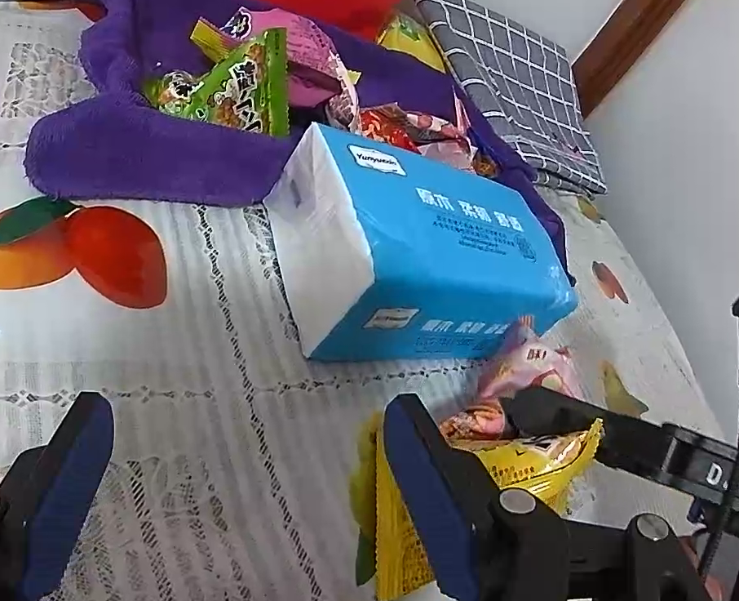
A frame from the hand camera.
### depth of the spot at pixel x=365, y=308 relative to the spot at pixel x=109, y=527, how much more
(Unit: cm)
The depth of the spot at pixel x=365, y=308 minus the depth of the spot at pixel x=109, y=527 comes out to 6.2 cm.

### If I'm looking through this camera, how far away is the spot at pixel x=122, y=187? (Unit: cm)
From where the picture was taken, the spot at pixel x=122, y=187 is about 18.9 cm away.

### Determine the distance from the spot at pixel x=228, y=98 to the spot at pixel x=109, y=527. (Unit: cm)
As the crow flies, the spot at pixel x=228, y=98 to the spot at pixel x=109, y=527 is 19.0 cm.

